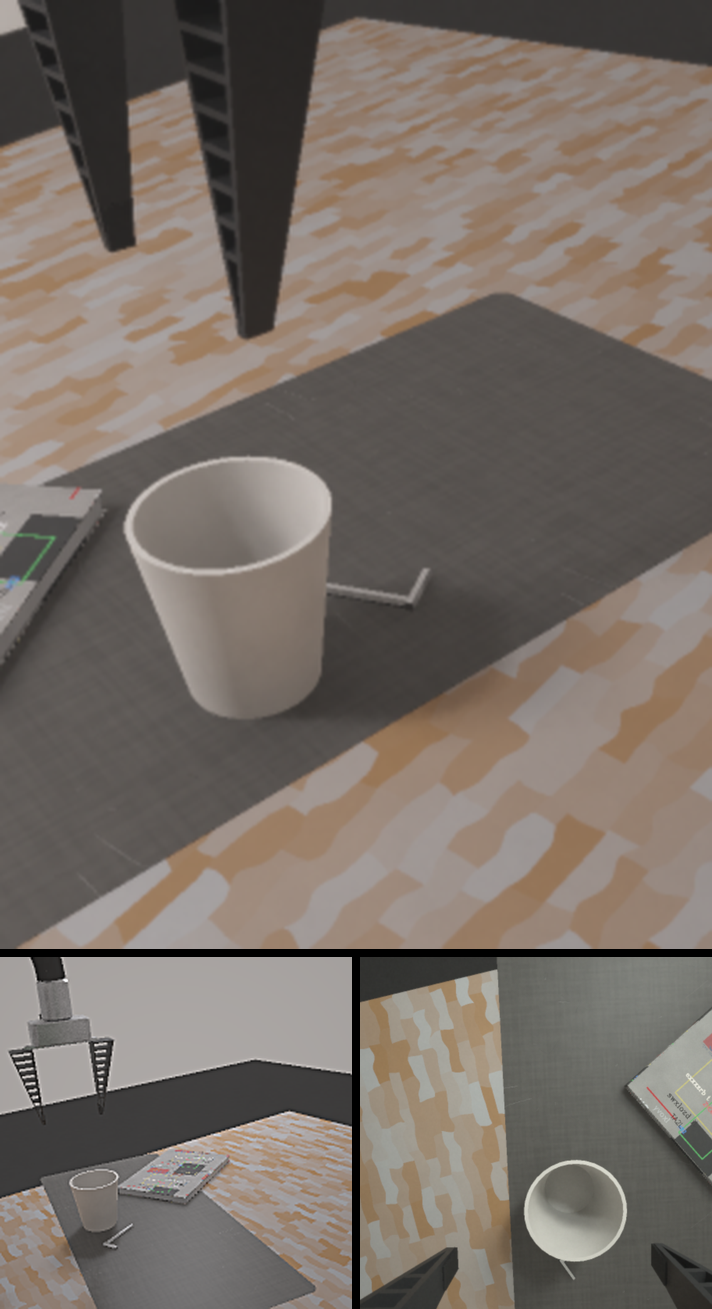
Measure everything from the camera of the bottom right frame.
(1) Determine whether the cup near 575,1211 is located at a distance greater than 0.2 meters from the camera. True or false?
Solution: true
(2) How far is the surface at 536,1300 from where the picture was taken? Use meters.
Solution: about 0.354 meters
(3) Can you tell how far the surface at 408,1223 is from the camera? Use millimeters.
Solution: about 356 millimeters
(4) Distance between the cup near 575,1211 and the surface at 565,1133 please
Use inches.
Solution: about 3.4 inches
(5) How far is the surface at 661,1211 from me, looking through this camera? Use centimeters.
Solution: about 34.3 centimeters
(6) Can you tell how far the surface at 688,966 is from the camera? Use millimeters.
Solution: about 329 millimeters
